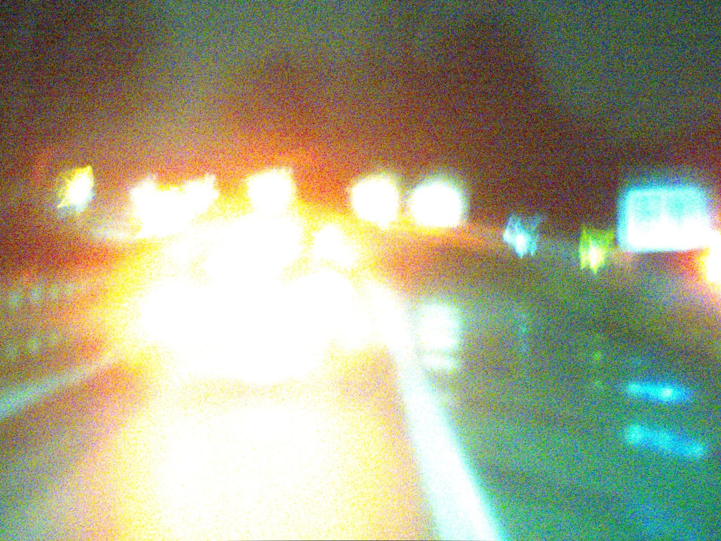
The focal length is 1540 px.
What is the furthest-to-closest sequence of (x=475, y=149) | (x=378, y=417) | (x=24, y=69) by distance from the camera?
(x=475, y=149)
(x=24, y=69)
(x=378, y=417)

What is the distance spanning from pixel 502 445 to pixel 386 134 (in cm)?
6044

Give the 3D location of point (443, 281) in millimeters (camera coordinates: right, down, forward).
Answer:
(3342, 459, 62481)

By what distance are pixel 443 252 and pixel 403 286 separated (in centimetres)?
974

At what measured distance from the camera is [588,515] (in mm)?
8745

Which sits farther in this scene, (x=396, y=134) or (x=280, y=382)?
(x=396, y=134)

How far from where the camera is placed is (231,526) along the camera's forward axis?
8.43 meters

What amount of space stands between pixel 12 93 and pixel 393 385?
652 inches

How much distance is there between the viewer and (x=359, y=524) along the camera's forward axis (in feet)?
27.8

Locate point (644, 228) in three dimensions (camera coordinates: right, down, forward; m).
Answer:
(6.00, -0.87, 32.62)

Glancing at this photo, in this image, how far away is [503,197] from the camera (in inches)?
2460

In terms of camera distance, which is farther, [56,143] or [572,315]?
[56,143]

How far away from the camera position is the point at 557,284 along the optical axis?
33.1 meters

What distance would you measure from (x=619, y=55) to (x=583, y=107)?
1304 millimetres

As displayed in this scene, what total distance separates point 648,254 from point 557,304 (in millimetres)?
2206

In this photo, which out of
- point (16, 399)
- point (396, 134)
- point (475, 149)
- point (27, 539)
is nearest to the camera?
point (27, 539)

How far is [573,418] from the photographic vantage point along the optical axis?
13.5 metres

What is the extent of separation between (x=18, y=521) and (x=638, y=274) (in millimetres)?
25324

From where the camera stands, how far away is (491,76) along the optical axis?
68.2 meters

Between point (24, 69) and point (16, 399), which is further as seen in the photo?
point (24, 69)

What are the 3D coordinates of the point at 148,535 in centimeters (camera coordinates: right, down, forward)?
(-112, 139, 813)

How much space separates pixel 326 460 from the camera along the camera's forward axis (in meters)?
11.0

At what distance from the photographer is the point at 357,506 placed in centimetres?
894
